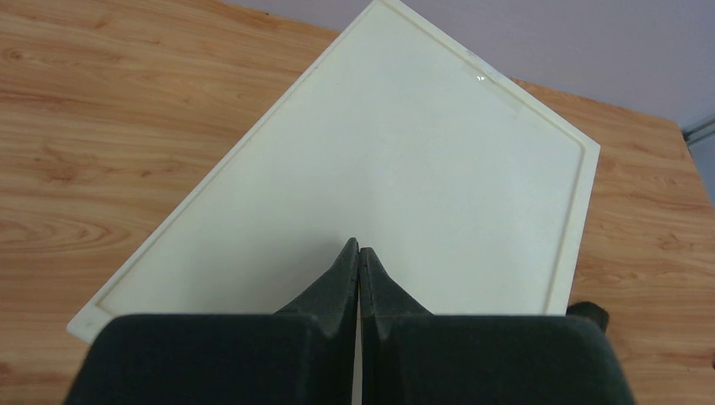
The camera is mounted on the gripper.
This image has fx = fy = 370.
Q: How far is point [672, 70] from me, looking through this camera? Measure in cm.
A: About 61.7 centimeters
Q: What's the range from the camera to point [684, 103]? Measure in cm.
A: About 69.6 centimeters
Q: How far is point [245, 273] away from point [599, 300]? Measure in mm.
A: About 526 millimeters
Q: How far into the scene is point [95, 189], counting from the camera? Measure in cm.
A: About 34.8 centimeters
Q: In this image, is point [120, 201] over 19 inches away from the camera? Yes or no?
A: No
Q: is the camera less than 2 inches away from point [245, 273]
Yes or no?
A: No
